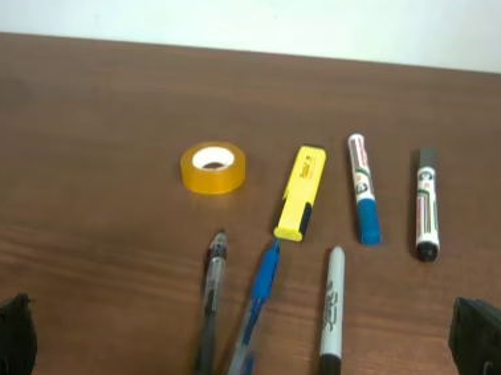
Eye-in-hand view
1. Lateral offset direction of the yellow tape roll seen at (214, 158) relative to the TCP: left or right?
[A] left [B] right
A
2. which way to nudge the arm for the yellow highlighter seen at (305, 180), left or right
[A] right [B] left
A
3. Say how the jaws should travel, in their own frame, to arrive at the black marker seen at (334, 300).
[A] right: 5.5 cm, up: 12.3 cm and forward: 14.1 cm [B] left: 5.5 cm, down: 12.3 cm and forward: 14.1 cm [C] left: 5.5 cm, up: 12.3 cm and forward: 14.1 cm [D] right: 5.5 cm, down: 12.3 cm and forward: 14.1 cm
D
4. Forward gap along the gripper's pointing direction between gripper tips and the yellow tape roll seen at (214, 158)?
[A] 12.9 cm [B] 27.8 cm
B
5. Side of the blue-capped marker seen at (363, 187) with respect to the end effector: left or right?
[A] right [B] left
A
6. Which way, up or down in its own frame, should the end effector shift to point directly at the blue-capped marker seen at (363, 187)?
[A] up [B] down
B
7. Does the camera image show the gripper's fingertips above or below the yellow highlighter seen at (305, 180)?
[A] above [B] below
B
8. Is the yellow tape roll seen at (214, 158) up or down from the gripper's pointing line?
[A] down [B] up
A
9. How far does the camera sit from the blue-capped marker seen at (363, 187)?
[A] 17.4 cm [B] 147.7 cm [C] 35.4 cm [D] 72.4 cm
C
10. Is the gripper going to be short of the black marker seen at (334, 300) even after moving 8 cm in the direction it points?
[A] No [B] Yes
B
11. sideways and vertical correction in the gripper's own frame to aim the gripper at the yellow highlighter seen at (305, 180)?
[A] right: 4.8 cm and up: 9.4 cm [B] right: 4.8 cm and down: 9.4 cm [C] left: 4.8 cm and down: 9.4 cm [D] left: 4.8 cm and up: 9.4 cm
B
